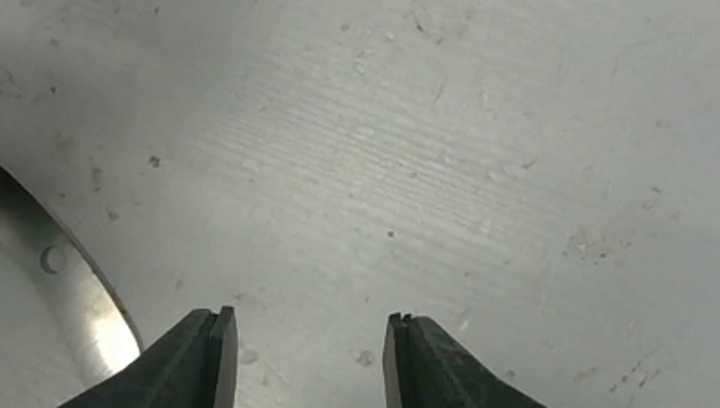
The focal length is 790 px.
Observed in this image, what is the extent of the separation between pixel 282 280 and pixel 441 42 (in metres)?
0.090

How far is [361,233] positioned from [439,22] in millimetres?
71

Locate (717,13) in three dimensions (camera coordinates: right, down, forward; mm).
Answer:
(108, -57, 243)

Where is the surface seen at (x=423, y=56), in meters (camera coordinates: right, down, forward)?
(0.020, -0.046, 0.251)

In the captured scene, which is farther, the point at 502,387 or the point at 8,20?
the point at 8,20

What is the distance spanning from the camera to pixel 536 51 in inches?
9.75

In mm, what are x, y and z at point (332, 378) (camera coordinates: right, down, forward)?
(-9, 54, 241)

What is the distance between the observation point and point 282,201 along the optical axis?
250 millimetres

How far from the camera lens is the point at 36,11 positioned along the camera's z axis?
0.268 m

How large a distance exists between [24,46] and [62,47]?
0.047 ft

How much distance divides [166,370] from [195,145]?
6.28 inches

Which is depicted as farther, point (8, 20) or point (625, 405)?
point (8, 20)

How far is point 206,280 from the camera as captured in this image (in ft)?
0.817

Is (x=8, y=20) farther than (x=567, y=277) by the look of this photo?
Yes

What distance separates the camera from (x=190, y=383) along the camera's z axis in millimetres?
104

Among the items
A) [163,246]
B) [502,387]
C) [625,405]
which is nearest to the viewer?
[502,387]

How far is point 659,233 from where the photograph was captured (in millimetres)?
236

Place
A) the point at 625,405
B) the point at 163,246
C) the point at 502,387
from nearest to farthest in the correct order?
the point at 502,387 → the point at 625,405 → the point at 163,246

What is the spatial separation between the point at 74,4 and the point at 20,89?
0.114 ft

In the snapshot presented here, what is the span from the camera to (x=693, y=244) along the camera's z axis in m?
0.235

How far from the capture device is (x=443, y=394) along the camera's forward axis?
0.098 meters

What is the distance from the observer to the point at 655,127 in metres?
0.241
